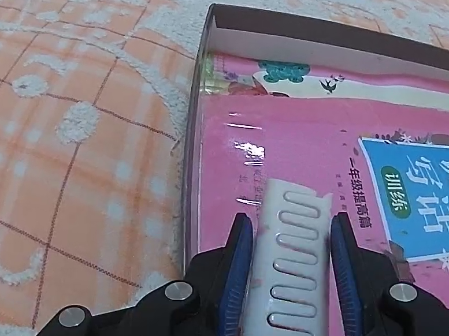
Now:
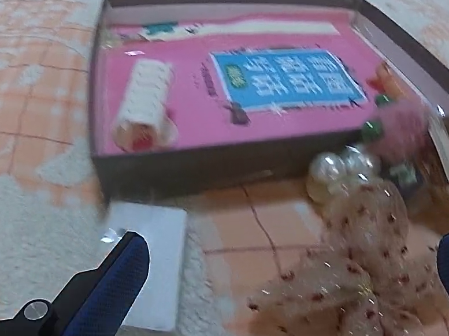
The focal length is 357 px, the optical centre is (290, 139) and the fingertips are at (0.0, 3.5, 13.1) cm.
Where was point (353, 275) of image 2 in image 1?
out of view
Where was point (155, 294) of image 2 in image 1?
out of view
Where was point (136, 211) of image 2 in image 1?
out of view
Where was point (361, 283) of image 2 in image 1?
out of view
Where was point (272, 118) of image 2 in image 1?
[441, 277]
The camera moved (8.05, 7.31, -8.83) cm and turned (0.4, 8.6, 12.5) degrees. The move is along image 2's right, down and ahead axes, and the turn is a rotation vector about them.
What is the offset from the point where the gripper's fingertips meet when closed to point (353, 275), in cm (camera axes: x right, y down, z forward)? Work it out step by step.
In image 1: out of view, so can't triangulate
Estimated depth ≈ 14.1 cm
Right of the camera ≈ 2.6 cm
Down from the camera ≈ 5.7 cm
From the fingertips = (right, down, depth) − fingertips = (2.6, 5.7, 14.1) − (0.0, 3.5, 13.1) = (2.6, 2.2, 1.0) cm
Would the fingertips close on that exact spot? no
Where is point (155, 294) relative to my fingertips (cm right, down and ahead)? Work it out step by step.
In image 1: out of view, so can't triangulate
Estimated depth ≈ 13.6 cm
Right of the camera ≈ -5.8 cm
Down from the camera ≈ 6.7 cm
From the fingertips = (right, down, depth) − fingertips = (-5.8, 6.7, 13.6) − (0.0, 3.5, 13.1) = (-5.8, 3.2, 0.5) cm
Would the fingertips close on that exact spot? no
